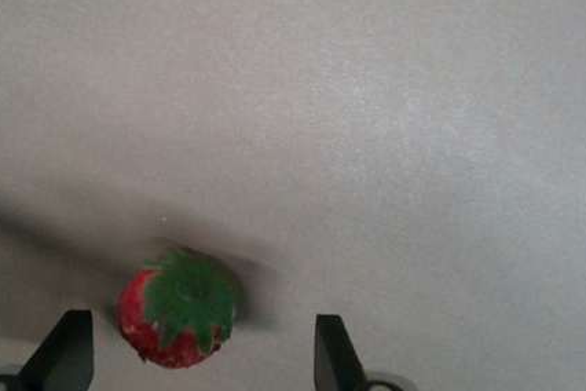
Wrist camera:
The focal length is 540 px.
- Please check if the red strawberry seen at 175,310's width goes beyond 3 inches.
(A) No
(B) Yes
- (A)
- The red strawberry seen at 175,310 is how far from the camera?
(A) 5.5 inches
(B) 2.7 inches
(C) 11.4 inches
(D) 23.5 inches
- (A)
